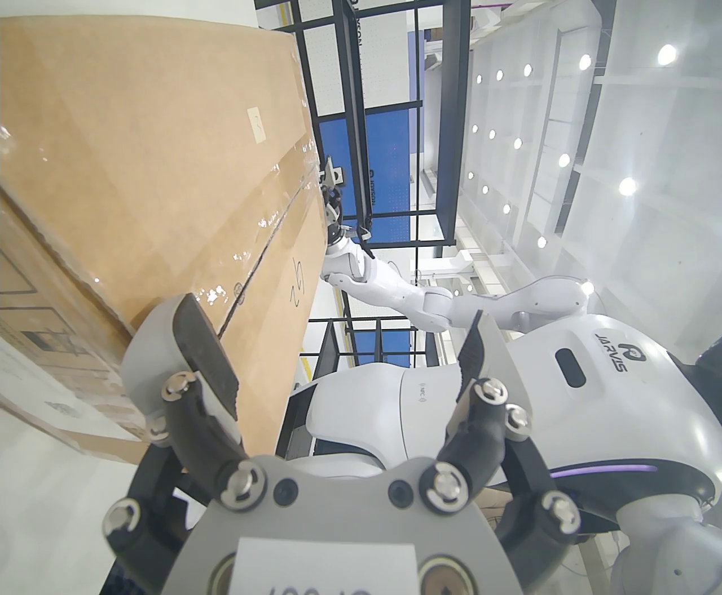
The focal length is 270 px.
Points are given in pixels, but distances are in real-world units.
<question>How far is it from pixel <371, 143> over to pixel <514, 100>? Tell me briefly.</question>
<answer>Somewhere around 3.6 m.</answer>
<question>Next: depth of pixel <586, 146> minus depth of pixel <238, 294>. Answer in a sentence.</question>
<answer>It's 3.5 m deeper.</answer>
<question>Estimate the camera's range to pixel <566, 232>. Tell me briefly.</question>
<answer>Approximately 4.2 m.</answer>
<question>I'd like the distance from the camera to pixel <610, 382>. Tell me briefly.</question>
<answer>0.3 m.</answer>
